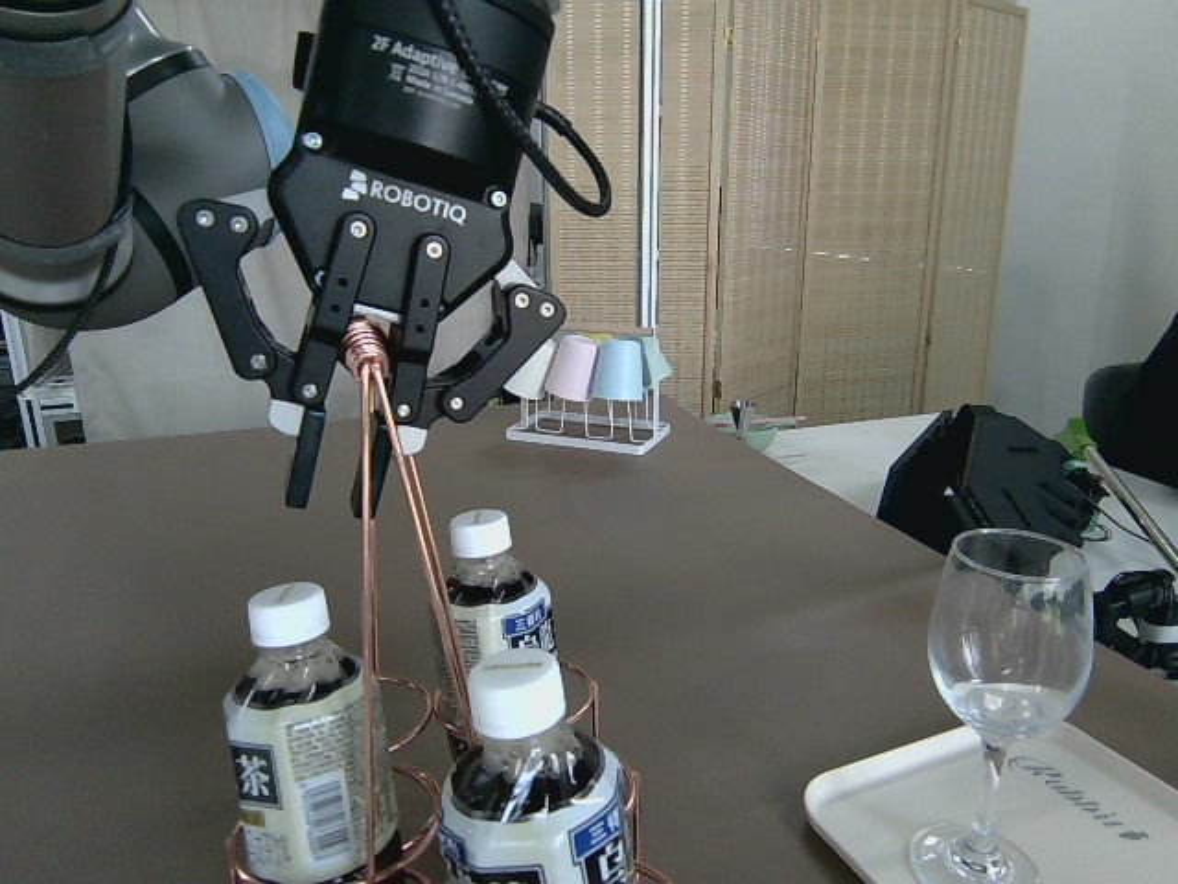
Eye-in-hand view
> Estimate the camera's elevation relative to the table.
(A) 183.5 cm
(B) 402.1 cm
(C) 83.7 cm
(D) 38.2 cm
D
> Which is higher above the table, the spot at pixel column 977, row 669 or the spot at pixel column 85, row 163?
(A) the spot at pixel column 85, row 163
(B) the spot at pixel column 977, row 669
A
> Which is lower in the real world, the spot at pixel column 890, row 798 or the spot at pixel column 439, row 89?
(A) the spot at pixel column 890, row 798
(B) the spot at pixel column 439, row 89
A
